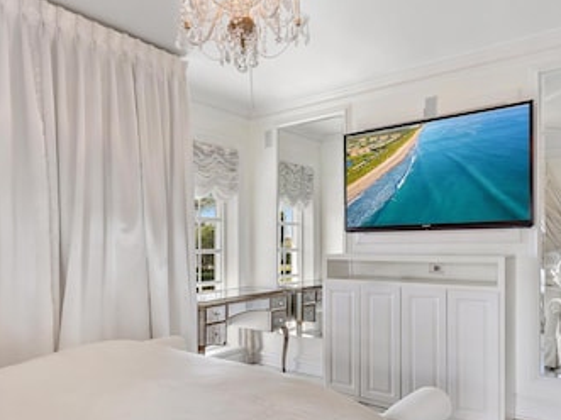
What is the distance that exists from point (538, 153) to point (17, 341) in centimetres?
335

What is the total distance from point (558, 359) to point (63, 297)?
10.2ft

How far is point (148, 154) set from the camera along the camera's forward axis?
9.77 feet

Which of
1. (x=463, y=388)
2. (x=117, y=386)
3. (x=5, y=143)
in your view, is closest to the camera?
(x=117, y=386)

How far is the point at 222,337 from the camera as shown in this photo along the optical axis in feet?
11.9

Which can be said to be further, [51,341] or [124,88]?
[124,88]

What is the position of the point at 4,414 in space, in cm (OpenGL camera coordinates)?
(-75, -56, -113)

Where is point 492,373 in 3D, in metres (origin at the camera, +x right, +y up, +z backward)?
(1.31, -1.02, -2.71)

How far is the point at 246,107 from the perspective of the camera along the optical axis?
4.46 metres

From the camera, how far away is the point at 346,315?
3340 mm

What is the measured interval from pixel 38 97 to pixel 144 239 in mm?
1013

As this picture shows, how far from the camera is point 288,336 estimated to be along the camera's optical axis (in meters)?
3.95

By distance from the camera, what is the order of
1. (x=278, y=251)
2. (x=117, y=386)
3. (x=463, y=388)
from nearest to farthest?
(x=117, y=386)
(x=463, y=388)
(x=278, y=251)

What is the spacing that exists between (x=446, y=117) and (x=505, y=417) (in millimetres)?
2100

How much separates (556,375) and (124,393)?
279 centimetres

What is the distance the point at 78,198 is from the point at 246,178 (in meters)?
2.20

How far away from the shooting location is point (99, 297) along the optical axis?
2570mm

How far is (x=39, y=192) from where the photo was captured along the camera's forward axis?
2.37 meters

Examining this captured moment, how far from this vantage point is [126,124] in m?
2.88

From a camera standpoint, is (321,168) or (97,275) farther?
(321,168)

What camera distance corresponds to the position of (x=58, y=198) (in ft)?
8.22

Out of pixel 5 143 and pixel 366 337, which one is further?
pixel 366 337

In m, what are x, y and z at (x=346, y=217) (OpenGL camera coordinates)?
(0.56, -0.08, -3.81)
